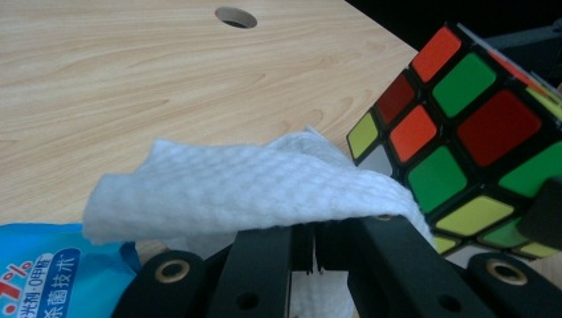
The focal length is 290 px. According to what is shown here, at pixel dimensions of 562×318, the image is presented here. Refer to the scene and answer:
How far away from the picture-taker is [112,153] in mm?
176

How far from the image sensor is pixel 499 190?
0.068m

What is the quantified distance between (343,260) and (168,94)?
192mm

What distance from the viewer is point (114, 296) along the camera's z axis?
80mm

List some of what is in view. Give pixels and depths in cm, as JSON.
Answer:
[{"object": "cube", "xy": [471, 138], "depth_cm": 7.3}, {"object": "white wet wipe", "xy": [264, 186], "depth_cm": 7.8}]

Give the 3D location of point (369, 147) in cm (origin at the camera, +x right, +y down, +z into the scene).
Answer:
(3.3, -0.4, 10.9)

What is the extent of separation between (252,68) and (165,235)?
22.7cm

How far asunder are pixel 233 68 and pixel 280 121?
0.076 meters

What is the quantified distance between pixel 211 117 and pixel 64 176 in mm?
100

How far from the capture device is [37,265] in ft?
0.250

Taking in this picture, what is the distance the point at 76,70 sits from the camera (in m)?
0.211

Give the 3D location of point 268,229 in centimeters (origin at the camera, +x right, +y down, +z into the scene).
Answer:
(-0.3, 1.8, 7.2)

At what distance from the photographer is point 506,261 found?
0.191ft

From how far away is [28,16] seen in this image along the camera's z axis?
23.4 centimetres

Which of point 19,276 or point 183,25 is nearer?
point 19,276

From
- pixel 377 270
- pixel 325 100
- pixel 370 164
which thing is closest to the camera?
pixel 377 270

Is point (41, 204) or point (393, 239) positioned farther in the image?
point (41, 204)

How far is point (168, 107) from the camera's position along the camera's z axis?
0.214 m
